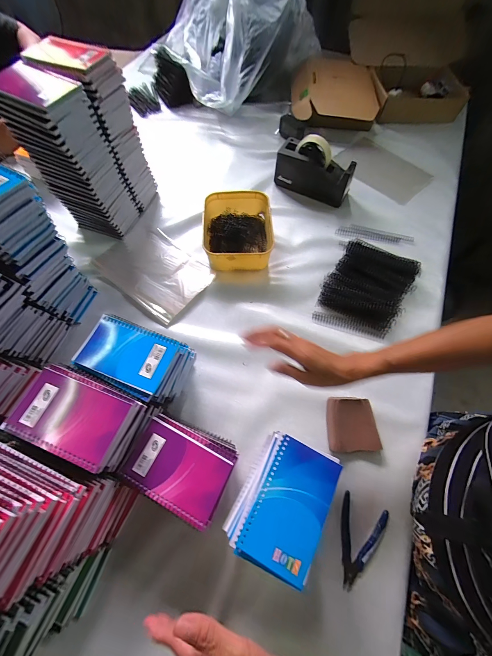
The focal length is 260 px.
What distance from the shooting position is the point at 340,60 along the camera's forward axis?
0.96 meters

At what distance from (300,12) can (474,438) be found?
4.002 ft

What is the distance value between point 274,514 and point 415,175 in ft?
3.24

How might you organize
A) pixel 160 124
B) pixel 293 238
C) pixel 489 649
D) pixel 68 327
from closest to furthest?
pixel 489 649 → pixel 68 327 → pixel 293 238 → pixel 160 124

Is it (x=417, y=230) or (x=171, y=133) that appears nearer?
(x=417, y=230)

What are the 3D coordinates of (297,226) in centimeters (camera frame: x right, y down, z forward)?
(13.4, -26.5, 67.5)

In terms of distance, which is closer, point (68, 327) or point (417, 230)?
point (68, 327)

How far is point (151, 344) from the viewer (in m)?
0.39

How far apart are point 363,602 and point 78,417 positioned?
0.47 m

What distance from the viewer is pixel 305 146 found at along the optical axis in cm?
66.4

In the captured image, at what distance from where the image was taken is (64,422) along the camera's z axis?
0.31 m

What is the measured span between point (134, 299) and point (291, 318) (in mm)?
349

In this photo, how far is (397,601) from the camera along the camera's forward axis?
1.227ft

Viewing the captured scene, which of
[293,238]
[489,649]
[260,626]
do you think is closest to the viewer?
[489,649]

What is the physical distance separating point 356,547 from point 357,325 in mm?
386

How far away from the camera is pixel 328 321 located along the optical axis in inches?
22.20

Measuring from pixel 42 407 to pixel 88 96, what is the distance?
531 millimetres

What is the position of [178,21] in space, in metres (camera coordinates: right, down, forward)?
(-0.216, -0.990, 0.829)

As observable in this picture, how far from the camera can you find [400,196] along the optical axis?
798 mm

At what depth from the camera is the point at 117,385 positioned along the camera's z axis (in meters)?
0.36

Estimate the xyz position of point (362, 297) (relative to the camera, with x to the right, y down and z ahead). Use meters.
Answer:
(0.253, -0.066, 0.559)

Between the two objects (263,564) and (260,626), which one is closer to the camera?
(263,564)

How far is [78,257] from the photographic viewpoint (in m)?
0.62
